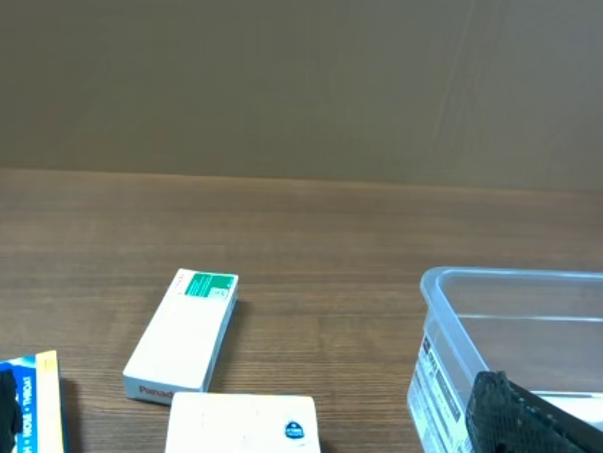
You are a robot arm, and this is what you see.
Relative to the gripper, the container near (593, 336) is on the right.
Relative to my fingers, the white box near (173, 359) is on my left.
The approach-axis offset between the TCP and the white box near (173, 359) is 162 mm.
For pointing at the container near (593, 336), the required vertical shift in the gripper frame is down.
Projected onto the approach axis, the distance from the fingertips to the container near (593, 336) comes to 166 mm.
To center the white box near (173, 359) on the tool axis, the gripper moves 46 mm left and 135 mm down.
